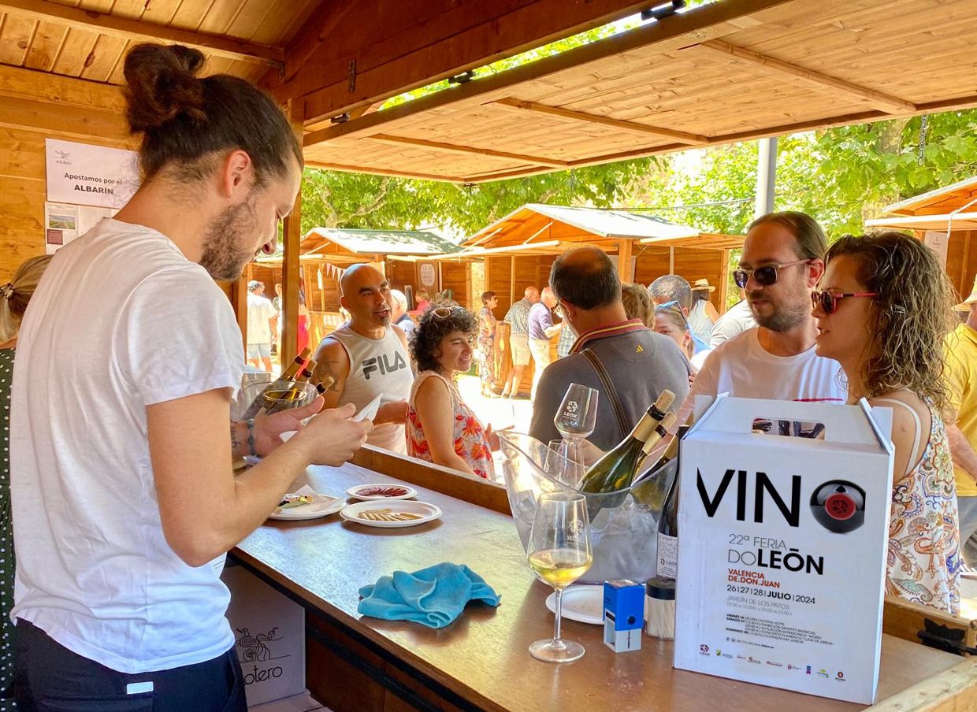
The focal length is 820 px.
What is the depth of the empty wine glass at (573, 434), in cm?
202.0
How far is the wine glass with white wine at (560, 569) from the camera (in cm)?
127.3
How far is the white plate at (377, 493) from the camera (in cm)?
233.4
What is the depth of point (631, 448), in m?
1.766
